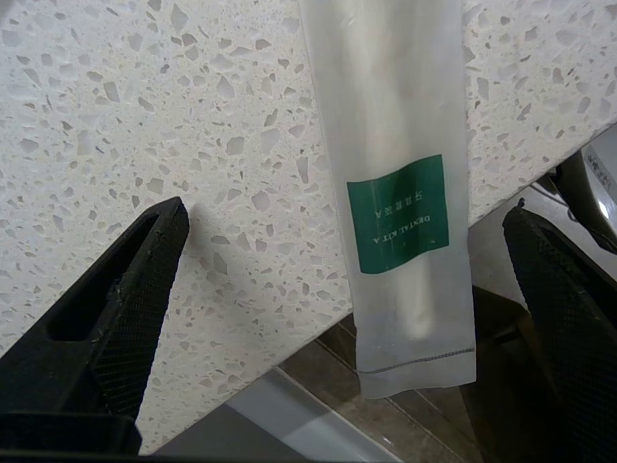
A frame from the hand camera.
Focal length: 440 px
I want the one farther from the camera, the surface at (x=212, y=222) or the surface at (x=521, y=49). surface at (x=212, y=222)
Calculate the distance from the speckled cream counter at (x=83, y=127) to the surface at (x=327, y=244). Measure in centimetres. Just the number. 7.6
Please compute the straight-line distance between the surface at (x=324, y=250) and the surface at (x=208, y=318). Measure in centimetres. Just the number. 4.8
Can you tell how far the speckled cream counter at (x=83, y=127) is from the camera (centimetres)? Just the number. 12.2
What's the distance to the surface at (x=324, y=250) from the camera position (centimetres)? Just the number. 13.7
